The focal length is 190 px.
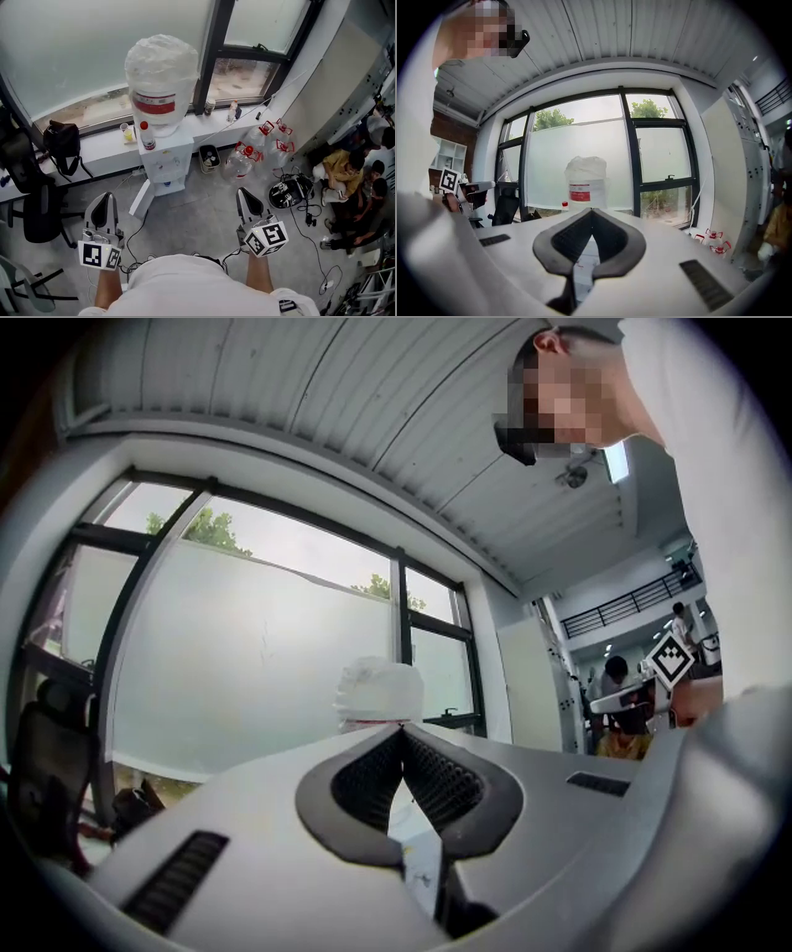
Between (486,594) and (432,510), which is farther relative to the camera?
(486,594)

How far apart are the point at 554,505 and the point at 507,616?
134.9 centimetres

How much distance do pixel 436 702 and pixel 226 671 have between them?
1343 mm

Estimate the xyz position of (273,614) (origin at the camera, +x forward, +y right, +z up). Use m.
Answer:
(0.923, -0.693, 0.109)

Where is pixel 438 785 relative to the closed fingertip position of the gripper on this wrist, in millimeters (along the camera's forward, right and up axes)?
(-37, 10, -18)

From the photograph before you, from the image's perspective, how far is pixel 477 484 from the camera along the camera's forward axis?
4.334 ft

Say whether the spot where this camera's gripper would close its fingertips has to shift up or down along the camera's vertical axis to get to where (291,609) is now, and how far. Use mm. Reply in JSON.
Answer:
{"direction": "up", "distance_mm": 196}

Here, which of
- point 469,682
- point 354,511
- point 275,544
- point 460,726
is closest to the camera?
point 275,544

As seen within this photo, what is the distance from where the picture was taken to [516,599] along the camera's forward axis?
8.611 ft

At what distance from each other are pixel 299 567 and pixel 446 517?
1.452 m

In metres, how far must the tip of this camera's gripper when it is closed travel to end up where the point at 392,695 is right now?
0.375

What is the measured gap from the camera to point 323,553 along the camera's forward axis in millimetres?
1256

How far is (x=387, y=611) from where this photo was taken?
55.99 inches

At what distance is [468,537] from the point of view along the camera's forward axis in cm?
187.7

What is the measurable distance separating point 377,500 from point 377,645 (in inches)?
44.50

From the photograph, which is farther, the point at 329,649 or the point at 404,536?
the point at 404,536

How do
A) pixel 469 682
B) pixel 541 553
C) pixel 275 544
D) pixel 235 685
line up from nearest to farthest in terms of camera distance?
pixel 235 685
pixel 275 544
pixel 469 682
pixel 541 553

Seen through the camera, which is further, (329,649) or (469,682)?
(469,682)

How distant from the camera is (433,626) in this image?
5.187 feet

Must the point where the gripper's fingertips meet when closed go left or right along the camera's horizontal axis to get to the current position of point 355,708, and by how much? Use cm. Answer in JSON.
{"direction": "left", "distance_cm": 11.8}

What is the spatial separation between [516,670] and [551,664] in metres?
0.293

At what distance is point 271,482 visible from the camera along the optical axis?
94.0 centimetres

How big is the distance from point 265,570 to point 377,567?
2.814 ft

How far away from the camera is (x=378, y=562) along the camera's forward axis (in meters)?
1.561

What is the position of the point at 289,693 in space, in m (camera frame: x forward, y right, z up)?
(0.851, -0.561, -0.298)

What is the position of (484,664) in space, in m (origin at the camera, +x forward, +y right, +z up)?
(1.713, 0.827, -0.304)

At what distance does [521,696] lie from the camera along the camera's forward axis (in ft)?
4.418
